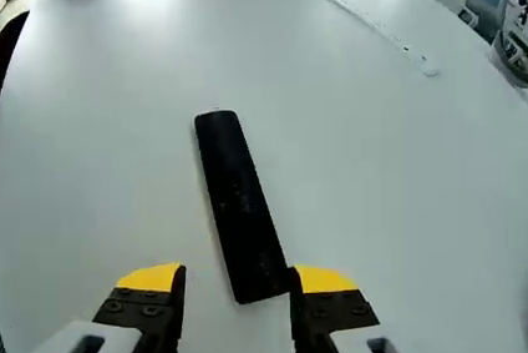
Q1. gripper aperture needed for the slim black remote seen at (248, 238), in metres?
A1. 0.036 m

